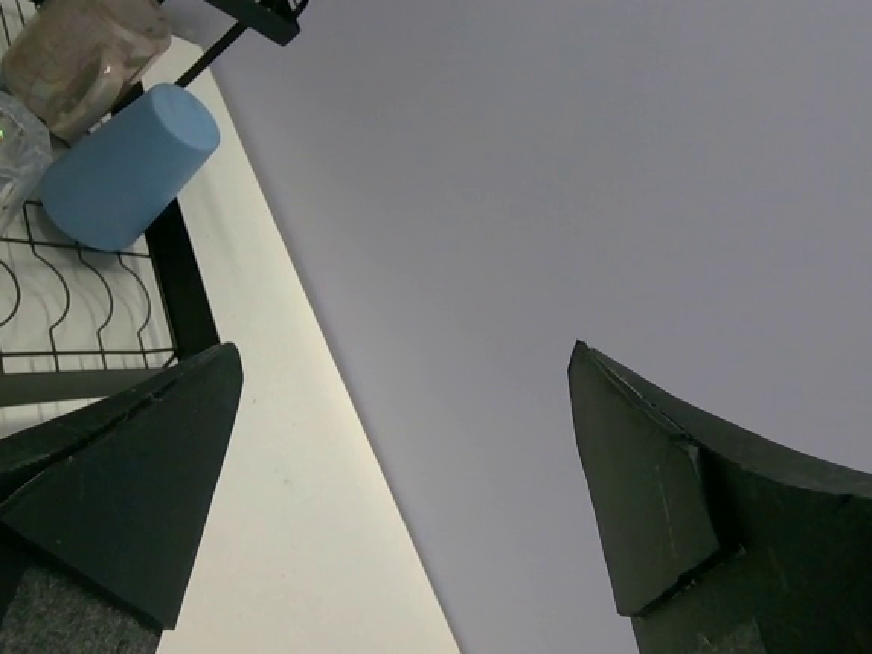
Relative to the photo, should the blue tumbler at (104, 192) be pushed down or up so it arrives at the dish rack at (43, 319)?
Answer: Down.
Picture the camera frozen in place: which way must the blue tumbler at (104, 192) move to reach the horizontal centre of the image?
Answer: Right.
